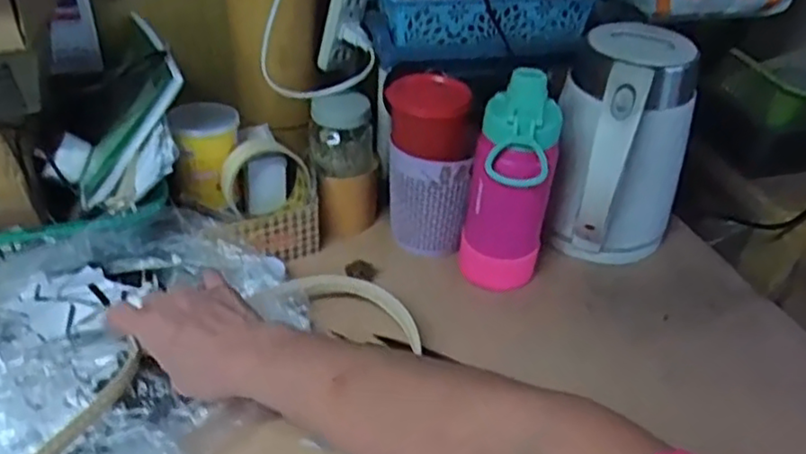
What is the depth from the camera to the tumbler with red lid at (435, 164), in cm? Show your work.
Edge pixels: (427, 72), (436, 255)
True size parallel to the image plane ~ 18.0 cm
Apparent size = sqrt((436 - 427)**2 + (255 - 72)**2) = 183 px
Focal length ~ 670 px
Distance = focal length * true size / apparent size = 670 * 18.0 / 183 = 65.9 cm
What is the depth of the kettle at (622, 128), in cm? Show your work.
Edge pixels: (642, 22), (594, 263)
True size parallel to the image plane ~ 24.1 cm
Apparent size = sqrt((642 - 594)**2 + (263 - 22)**2) = 246 px
Distance = focal length * true size / apparent size = 670 * 24.1 / 246 = 65.6 cm
